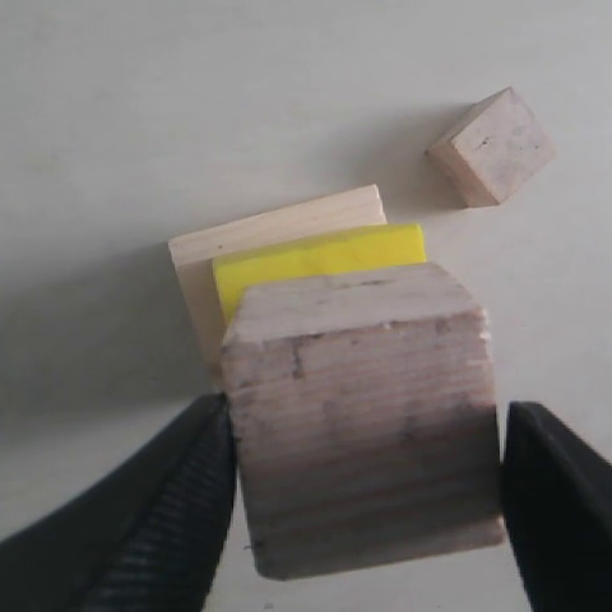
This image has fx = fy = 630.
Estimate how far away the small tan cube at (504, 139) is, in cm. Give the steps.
Actual span ≈ 5.1 cm
Endpoints: (452, 185), (533, 115)
Span in pixels = √((533 - 452)² + (185 - 115)²) = 107 px
Depth = focal length · actual span / span in pixels = 630 · 5.1 / 107 = 30.0 cm
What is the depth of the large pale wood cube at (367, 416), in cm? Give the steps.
Actual span ≈ 4.4 cm
Endpoints: (237, 437), (493, 397)
Span in pixels = √((493 - 237)² + (437 - 397)²) = 259 px
Depth = focal length · actual span / span in pixels = 630 · 4.4 / 259 = 10.7 cm
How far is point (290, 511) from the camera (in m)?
0.108
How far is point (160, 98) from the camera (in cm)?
29.1
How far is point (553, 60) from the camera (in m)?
0.336
